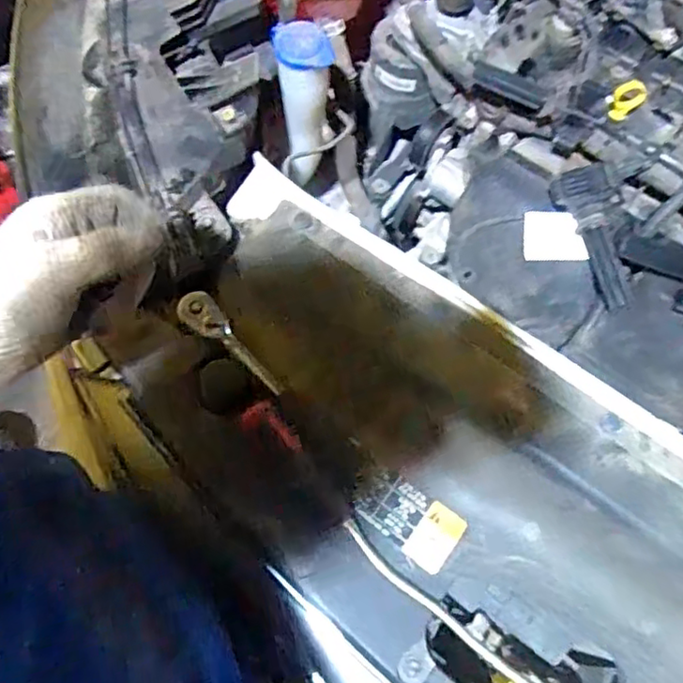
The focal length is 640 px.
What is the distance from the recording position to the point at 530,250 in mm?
669

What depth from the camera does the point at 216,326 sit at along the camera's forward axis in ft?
1.637

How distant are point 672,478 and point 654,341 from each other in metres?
0.251

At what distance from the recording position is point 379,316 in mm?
500

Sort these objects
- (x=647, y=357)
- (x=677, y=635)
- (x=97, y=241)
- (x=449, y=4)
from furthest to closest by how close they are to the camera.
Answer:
1. (x=449, y=4)
2. (x=647, y=357)
3. (x=677, y=635)
4. (x=97, y=241)

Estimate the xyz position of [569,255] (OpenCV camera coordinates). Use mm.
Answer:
(238, -89, 658)

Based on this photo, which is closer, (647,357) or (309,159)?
(647,357)

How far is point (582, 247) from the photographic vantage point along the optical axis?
2.134ft

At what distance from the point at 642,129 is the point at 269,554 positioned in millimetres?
629

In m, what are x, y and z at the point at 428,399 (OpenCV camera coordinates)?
(0.067, 0.044, 0.491)

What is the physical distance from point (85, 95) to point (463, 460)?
1.466ft

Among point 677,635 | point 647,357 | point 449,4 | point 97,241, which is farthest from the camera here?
point 449,4

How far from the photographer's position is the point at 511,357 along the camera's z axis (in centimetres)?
47.7

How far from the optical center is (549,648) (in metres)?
0.479

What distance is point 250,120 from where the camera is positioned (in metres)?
0.581

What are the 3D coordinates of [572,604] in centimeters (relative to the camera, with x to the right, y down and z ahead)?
(16.8, 19.0, 47.0)

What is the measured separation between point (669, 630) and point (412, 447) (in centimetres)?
21.5

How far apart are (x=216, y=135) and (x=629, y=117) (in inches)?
19.32

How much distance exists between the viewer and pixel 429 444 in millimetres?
489

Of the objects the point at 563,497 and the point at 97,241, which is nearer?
the point at 97,241

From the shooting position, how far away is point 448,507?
47.8cm

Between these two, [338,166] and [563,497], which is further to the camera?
[338,166]

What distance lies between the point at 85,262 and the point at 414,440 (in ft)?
0.876
